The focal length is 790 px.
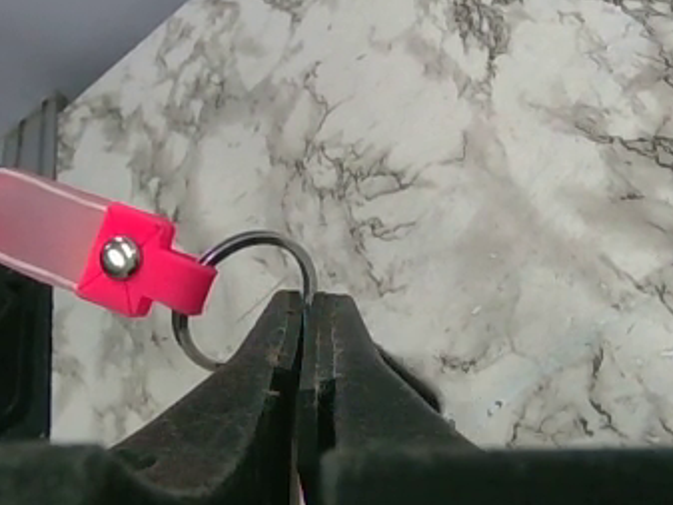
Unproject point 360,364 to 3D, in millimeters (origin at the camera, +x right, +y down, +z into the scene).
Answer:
(3, 15, 105)

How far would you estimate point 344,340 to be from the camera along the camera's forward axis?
11.4 cm

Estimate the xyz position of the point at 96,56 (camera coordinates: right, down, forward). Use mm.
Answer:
(-220, -180, 715)

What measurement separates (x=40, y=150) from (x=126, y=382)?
1.123ft

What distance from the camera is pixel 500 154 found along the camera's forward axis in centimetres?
32.4

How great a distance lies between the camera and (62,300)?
0.483 meters

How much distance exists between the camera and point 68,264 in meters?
0.144

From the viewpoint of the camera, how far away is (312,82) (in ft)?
1.481

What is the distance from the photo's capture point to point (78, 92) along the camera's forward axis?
0.733m

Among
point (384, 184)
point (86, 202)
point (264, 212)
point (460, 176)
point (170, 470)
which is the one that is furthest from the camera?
point (264, 212)

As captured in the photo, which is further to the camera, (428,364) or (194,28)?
(194,28)

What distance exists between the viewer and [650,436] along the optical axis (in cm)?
22.2

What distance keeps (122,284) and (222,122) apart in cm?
36.4

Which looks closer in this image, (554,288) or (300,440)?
(300,440)

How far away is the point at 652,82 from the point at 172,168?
30.2 cm

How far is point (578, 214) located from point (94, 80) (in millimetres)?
566

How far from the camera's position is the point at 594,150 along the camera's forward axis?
0.294 metres

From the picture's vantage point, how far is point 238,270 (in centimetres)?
38.9

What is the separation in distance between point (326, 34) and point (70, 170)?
0.241m

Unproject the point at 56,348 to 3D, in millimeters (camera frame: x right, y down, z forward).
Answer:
(-160, 54, 454)

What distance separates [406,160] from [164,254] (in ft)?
0.762

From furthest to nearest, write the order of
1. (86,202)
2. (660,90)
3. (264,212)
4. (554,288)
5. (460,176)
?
(264,212) → (460,176) → (660,90) → (554,288) → (86,202)

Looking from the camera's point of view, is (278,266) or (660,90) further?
(278,266)
